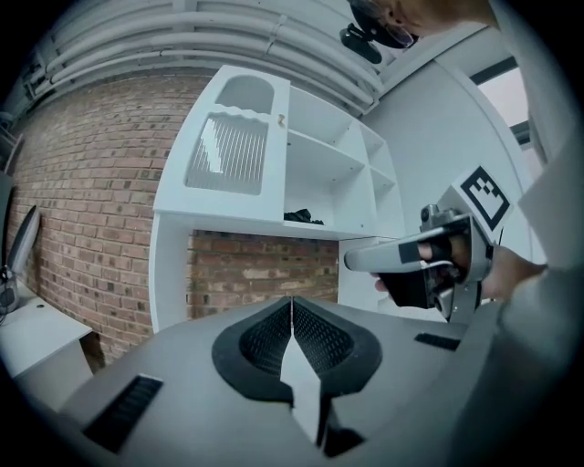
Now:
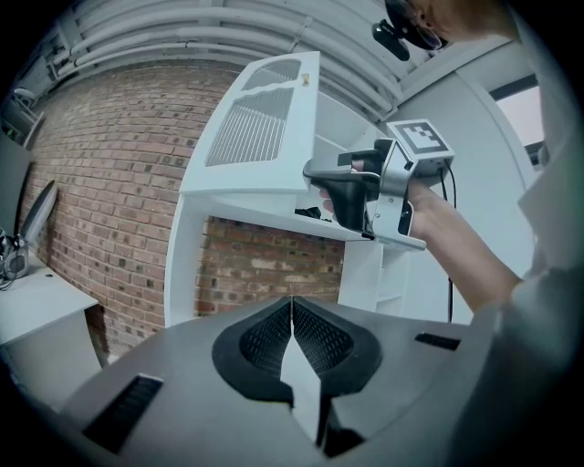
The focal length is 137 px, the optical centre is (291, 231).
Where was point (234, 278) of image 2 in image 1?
[227, 292]
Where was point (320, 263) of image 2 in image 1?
[315, 266]
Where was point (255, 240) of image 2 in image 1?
[244, 250]
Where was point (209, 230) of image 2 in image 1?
[195, 244]
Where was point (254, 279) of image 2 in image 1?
[247, 291]
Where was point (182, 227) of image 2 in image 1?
[162, 247]
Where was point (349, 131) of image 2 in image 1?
[331, 128]
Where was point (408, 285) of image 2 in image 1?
hidden
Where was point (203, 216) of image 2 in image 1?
[186, 230]
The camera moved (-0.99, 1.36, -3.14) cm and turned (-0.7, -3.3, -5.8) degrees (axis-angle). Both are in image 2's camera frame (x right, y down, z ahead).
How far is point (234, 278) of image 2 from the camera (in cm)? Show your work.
In image 1: (227, 292)
Lens distortion: too large to triangulate
Estimated depth ≈ 59.0 cm
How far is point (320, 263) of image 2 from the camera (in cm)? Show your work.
In image 1: (315, 266)
Lens distortion: small
Corrected for the turn = (315, 266) rotated by (0.7, 3.3, 5.8) degrees = (319, 267)
Shift in y = 267 - 263 = 4 px, too small to triangulate
Estimated depth ≈ 76.1 cm
